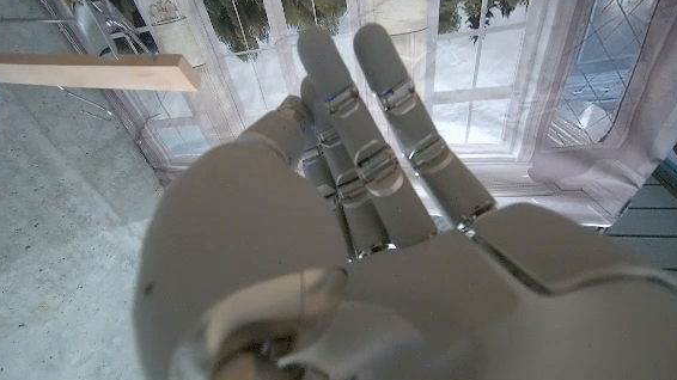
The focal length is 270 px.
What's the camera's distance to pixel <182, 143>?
92.4 cm
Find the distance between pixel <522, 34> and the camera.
56.7 cm
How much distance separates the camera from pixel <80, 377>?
82.0 cm
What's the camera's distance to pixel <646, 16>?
52.9 cm
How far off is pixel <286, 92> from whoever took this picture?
73.5 cm
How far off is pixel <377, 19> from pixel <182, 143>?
74.7 cm
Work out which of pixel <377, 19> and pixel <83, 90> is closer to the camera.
pixel <377, 19>
